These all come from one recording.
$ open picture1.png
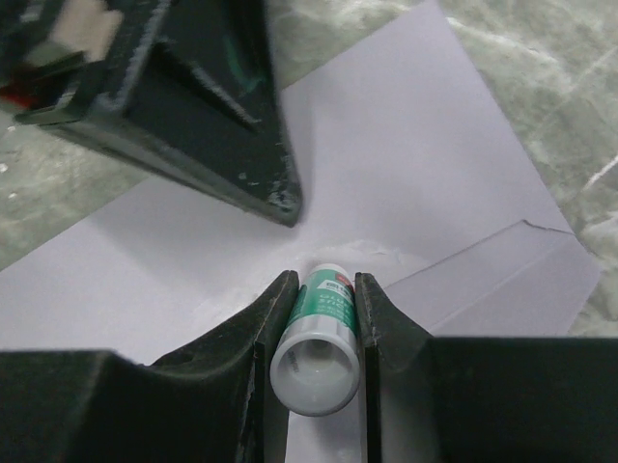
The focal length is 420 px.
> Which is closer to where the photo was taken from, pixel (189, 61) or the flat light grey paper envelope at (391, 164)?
Pixel (189, 61)
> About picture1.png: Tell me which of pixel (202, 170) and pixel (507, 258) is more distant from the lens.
Pixel (507, 258)
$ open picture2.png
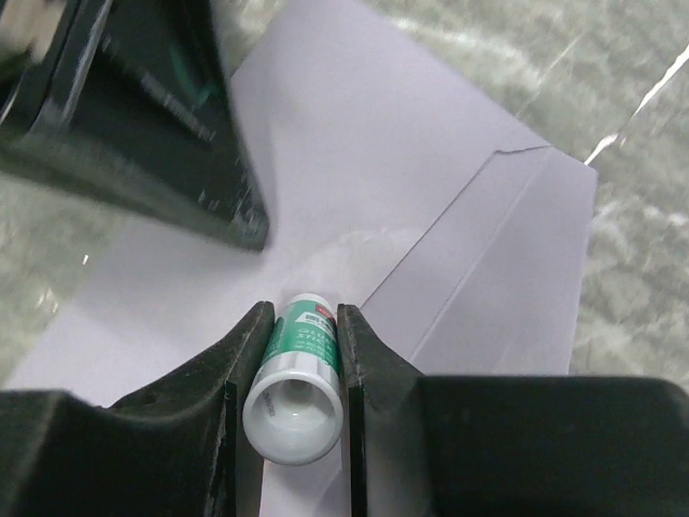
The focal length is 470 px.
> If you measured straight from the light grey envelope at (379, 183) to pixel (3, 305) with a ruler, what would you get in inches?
5.4 inches
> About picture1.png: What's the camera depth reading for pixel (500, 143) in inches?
6.3 inches
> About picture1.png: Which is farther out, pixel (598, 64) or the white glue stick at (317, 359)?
Pixel (598, 64)
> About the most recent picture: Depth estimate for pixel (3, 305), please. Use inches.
6.0 inches
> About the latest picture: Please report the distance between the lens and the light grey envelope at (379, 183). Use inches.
6.7 inches
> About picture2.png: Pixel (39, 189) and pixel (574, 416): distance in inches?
6.9 inches
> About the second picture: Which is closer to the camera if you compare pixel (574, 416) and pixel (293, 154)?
Pixel (574, 416)
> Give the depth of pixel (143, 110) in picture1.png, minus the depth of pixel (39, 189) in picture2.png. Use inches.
-2.2 inches
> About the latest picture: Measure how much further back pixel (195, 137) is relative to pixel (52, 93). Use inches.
1.7 inches
